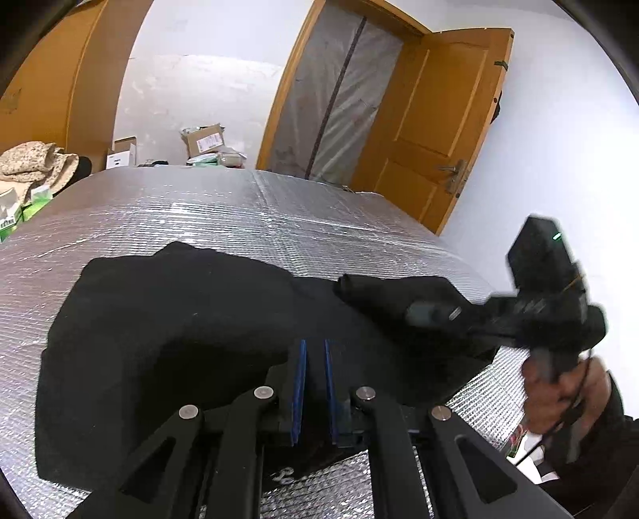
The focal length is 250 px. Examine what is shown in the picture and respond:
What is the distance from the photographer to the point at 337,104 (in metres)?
1.465

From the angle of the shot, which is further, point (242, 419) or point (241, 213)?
point (241, 213)

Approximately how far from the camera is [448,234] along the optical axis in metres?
1.067

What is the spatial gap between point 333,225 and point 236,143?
117.8 cm

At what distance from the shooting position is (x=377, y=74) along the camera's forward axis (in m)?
1.348

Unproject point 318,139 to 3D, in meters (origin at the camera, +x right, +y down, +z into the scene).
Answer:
(0.007, -1.032, 1.610)

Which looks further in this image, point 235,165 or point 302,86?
point 302,86

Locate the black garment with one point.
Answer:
[180,318]

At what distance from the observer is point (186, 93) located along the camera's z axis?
91.3cm

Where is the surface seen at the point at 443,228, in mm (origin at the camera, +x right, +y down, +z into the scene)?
(627, -248, 1084)

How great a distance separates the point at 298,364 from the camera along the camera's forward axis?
9.7 centimetres

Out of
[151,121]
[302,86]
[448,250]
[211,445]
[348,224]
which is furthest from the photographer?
[302,86]

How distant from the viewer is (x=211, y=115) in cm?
106.2

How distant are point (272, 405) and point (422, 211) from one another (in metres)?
1.314

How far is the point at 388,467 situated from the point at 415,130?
1.589 metres

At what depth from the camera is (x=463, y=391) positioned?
197 mm

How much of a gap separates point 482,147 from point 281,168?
1346mm

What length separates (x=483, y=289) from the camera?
1.393 feet
